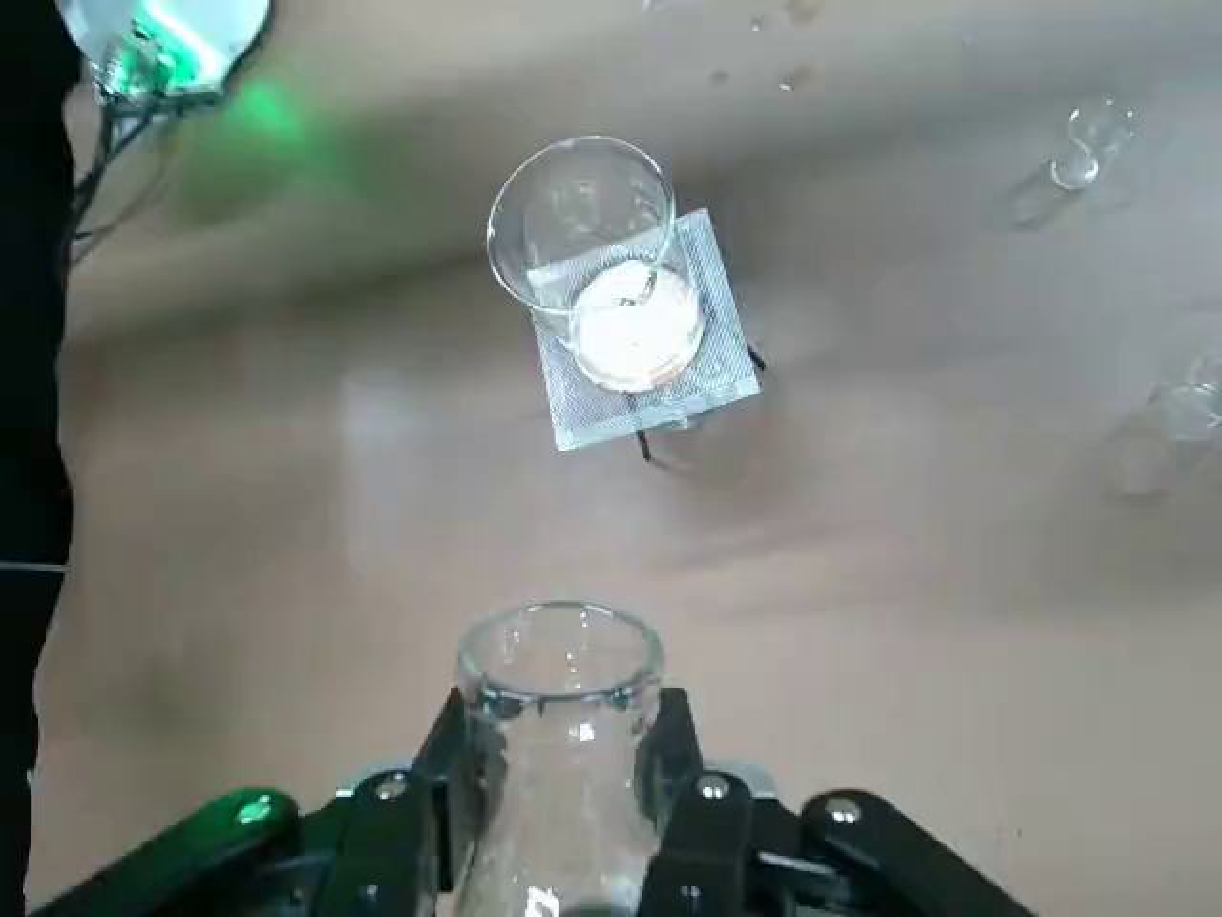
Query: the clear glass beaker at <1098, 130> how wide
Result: roughly 0.040 m
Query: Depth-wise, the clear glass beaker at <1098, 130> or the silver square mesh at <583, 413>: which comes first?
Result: The silver square mesh, it seems.
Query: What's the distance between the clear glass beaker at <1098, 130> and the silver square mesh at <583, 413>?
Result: Somewhere around 0.433 m.
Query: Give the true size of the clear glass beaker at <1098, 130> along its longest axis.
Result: Maybe 0.074 m.
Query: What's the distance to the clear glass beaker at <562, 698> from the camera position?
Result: 0.130 m.
